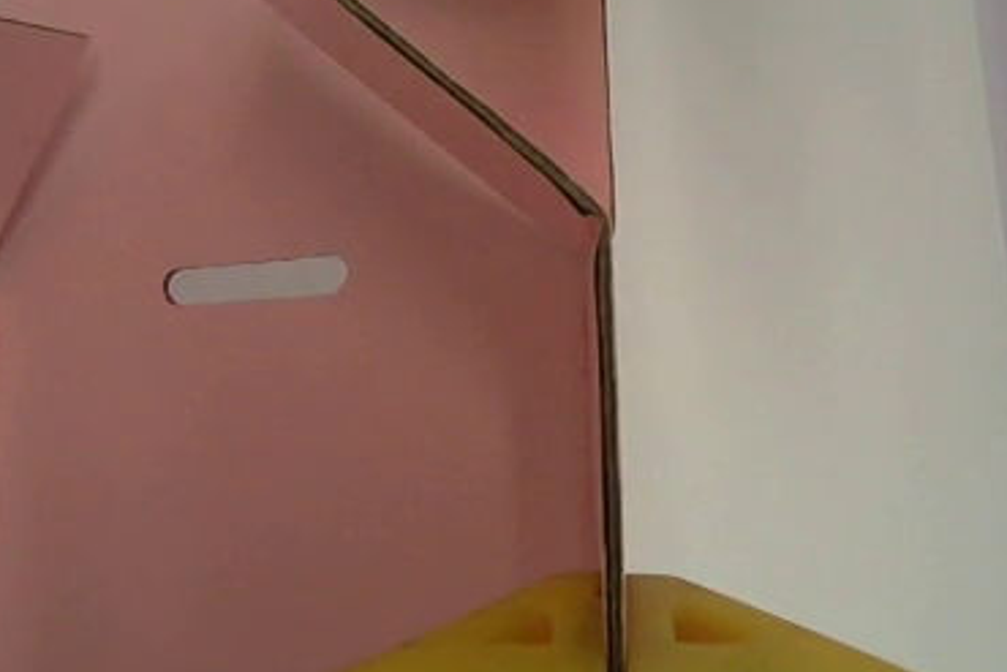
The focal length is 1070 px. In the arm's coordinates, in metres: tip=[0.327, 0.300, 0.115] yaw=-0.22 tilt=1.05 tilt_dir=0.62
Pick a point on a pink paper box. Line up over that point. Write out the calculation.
Pink paper box: at (58, 515)
Spot straight below the gripper: (373, 594)
Offset right in the picture ≈ -0.013 m
Offset up in the picture ≈ 0.007 m
Picture right, in the arm's axes = (cos(yaw), sin(yaw)) = (cos(-0.22), sin(-0.22)) = (0.976, -0.218)
Picture up, in the arm's axes = (-sin(yaw), cos(yaw)) = (0.218, 0.976)
Move = offset right × picture right + offset up × picture up = -0.013 × (0.976, -0.218) + 0.007 × (0.218, 0.976) = (-0.011, 0.010) m
Goal = tip + move = (0.327, 0.300) + (-0.011, 0.010) = (0.316, 0.310) m
Length of the move = √((-0.011)² + 0.010²) = 0.015 m
Lined up before the move (within 0.02 m)? 0.015 < 0.02, so yes
